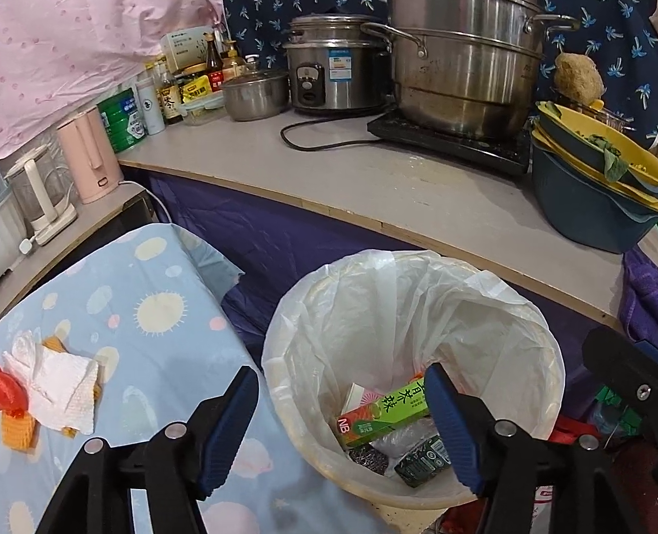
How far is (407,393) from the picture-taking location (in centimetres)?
34.3

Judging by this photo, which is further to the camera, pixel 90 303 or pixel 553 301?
pixel 90 303

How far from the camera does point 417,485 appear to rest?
0.990ft

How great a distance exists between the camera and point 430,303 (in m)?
0.328

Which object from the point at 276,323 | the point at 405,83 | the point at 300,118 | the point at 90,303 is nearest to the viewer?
the point at 276,323

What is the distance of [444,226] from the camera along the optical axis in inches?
13.04

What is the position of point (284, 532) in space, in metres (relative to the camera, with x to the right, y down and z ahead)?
(-0.034, 0.187, 0.156)

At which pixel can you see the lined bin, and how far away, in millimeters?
[413, 363], 398 millimeters

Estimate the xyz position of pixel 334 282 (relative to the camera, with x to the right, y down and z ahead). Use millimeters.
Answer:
(5, 15, 297)

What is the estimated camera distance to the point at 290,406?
0.658 ft

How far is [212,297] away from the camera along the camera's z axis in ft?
1.100

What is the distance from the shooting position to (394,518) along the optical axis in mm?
309

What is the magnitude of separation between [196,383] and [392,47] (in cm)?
54.8

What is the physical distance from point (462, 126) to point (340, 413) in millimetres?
472

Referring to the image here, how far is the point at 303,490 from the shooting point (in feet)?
0.597

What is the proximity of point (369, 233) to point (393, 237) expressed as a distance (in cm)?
3.3

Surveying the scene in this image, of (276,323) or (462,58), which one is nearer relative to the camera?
(276,323)

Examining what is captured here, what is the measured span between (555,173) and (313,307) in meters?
0.324

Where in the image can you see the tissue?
[59,388]
